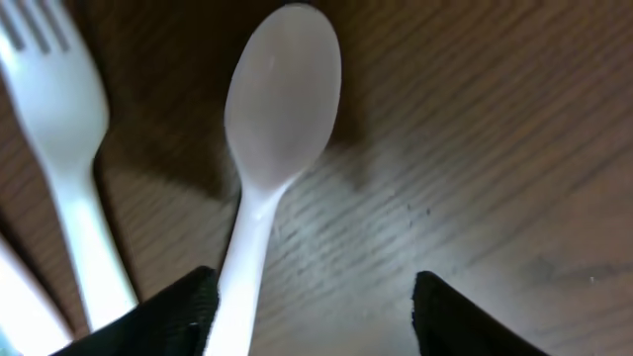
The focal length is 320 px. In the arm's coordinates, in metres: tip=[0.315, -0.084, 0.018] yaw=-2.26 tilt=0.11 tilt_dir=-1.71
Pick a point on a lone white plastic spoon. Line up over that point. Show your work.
Lone white plastic spoon: pixel (283, 89)
Where the gripper would land: (306, 236)
Gap right in the picture: about -0.007 m
Gap up in the picture: about 0.056 m
Picture right, in the arm's axes = (cos(yaw), sin(yaw)) = (cos(-2.26), sin(-2.26)) = (-0.636, -0.772)
Picture up, in the arm's axes = (-sin(yaw), cos(yaw)) = (0.772, -0.636)
Move = gap right * picture right + gap up * picture up = -0.007 * (-0.636, -0.772) + 0.056 * (0.772, -0.636) = (0.048, -0.030) m
Goal = tip + move = (0.315, -0.084) + (0.048, -0.030) = (0.363, -0.114) m
Length of the move = sqrt(0.048^2 + (-0.030)^2) = 0.057 m
Lined up already (within 0.02 m)? 0.057 >= 0.02, so no
